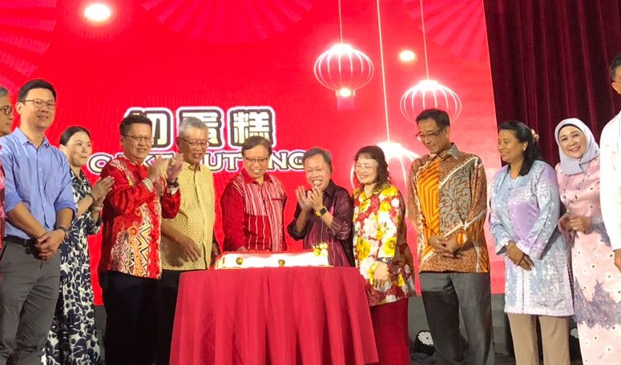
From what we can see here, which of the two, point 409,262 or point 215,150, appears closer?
point 409,262

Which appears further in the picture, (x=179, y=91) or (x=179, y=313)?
(x=179, y=91)

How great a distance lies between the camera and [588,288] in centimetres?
319

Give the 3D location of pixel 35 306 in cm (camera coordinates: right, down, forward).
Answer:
(-108, 49, 281)

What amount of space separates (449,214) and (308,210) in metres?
0.76

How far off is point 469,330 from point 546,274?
0.47m

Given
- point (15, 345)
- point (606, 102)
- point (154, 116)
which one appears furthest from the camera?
point (606, 102)

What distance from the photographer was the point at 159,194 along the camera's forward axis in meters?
3.30

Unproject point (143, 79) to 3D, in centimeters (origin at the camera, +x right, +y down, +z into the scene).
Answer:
(-127, -78, 545)

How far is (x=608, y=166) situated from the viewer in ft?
9.91

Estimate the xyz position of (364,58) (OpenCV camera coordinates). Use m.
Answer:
(0.42, -0.97, 5.59)

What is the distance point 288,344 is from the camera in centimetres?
271

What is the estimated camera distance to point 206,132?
368 centimetres

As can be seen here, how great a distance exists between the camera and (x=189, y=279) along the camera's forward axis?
286 centimetres

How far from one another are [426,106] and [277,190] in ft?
7.19

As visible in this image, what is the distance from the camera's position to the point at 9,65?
5.40m

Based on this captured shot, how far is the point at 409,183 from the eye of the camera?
3718 mm

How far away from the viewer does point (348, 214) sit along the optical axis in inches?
145

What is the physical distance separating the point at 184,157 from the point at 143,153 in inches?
16.6

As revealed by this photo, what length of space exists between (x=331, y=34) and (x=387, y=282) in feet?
8.94

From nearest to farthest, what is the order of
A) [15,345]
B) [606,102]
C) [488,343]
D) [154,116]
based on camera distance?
[15,345] < [488,343] < [154,116] < [606,102]

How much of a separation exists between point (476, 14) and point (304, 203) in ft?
9.21

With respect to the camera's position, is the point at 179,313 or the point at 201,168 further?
the point at 201,168
